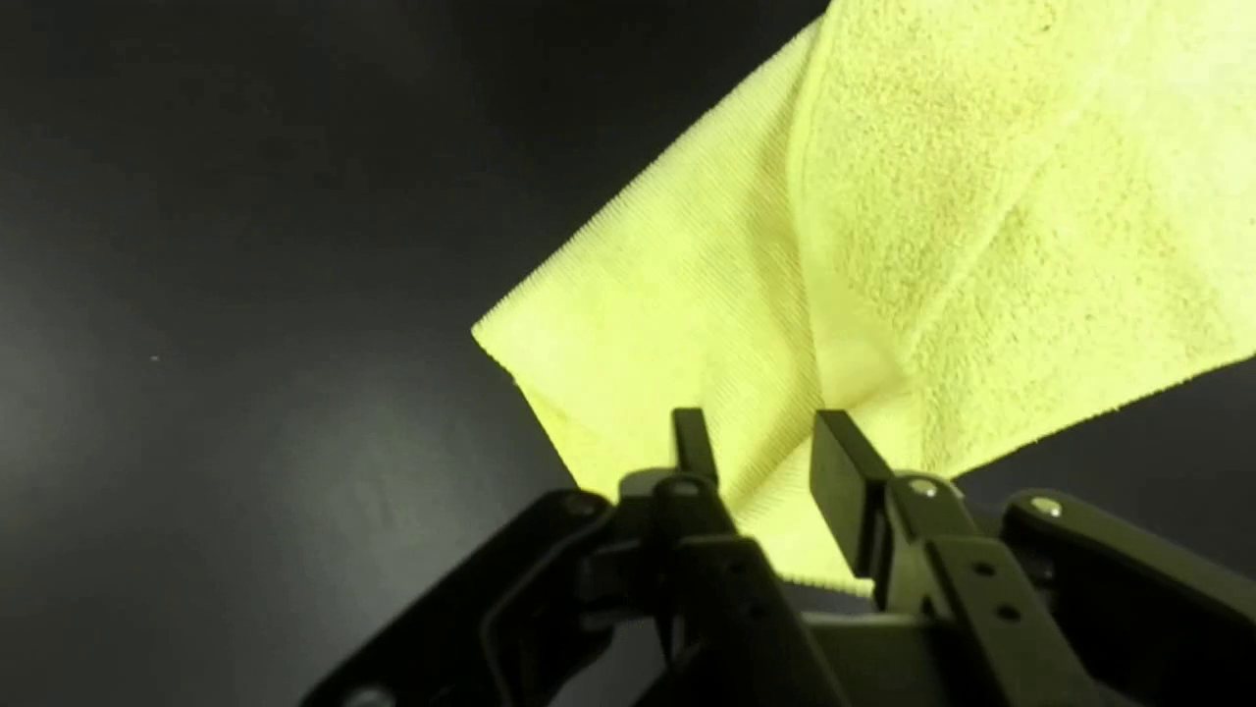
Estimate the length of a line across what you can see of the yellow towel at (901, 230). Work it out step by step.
Actual span ~ 15.3 cm
Opposite edges: (787, 45), (1030, 441)
Span in the image = sqrt((1030 - 787)**2 + (441 - 45)**2) = 465 px
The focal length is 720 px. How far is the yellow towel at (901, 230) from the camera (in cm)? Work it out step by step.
Depth = focal length * actual span / span in the image = 720 * 15.3 / 465 = 23.7 cm
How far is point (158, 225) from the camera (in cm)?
28.4
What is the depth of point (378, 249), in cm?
27.0
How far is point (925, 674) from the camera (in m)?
0.087
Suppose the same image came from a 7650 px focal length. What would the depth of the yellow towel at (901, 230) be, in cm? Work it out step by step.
Depth = focal length * actual span / span in the image = 7650 * 15.3 / 465 = 251.7 cm
